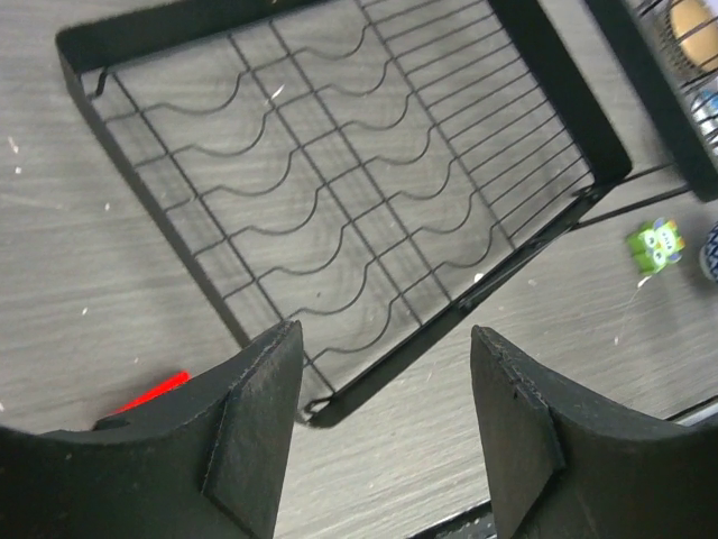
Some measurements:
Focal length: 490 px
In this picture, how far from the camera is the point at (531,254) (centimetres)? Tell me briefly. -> Roughly 41.6 centimeters.
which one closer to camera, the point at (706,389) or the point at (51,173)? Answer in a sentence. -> The closer one is the point at (51,173).
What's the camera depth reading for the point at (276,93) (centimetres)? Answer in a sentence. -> The depth is 41.0 centimeters.
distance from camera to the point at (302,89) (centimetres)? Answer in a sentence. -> It's 42.1 centimeters away.
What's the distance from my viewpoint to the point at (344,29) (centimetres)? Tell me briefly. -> About 44.9 centimeters from the camera.
